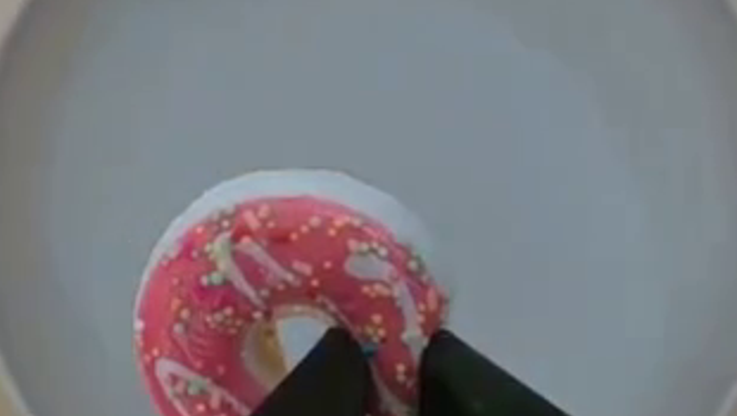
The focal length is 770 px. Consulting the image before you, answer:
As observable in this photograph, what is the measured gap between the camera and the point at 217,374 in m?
0.101

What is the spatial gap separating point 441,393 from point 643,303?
12.1cm

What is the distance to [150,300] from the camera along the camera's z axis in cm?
10.5

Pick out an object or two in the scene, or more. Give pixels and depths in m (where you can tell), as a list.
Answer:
- red-iced donut (286, 329)
- grey dish (583, 134): 0.188 m

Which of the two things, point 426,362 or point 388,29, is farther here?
point 388,29

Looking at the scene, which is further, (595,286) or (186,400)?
(595,286)

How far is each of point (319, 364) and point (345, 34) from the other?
0.110m

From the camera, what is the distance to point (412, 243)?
100 millimetres

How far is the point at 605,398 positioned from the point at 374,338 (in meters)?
0.123

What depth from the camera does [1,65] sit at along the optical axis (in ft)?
0.559

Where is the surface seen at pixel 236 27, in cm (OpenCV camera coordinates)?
(-3.1, -4.2, 18.0)

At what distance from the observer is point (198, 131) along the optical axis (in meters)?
0.185

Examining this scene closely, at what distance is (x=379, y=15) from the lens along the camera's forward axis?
0.594 ft

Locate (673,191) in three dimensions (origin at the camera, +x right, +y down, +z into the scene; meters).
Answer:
(0.072, -0.004, 0.188)

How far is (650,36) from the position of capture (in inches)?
7.01

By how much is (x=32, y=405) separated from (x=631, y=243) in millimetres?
154

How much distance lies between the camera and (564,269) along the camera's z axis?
0.638 feet
